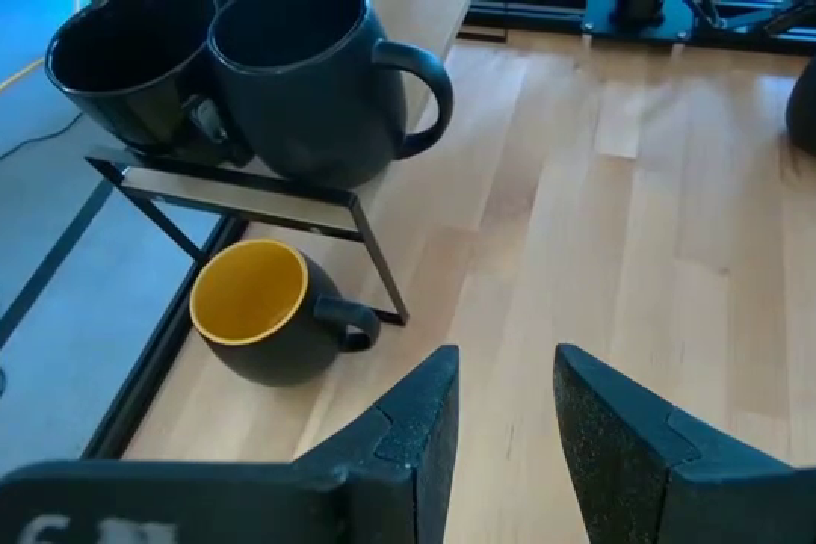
Q: Once the picture is rotated 180 degrees, which would have the larger top-origin y pixel value, the yellow lip at pixel column 248, row 293 or the black mug at pixel column 292, row 105?
A: The black mug.
Q: If a photographer sorted just the yellow lip at pixel column 248, row 293 and the black mug at pixel column 292, row 105 into near and far layers, would the black mug at pixel column 292, row 105 go in the foreground or the background?
A: The foreground.
Q: With one ping from a sonar on the camera, would it pick up the echo off the yellow lip at pixel column 248, row 293 before the one off the black mug at pixel column 292, row 105?
A: No.
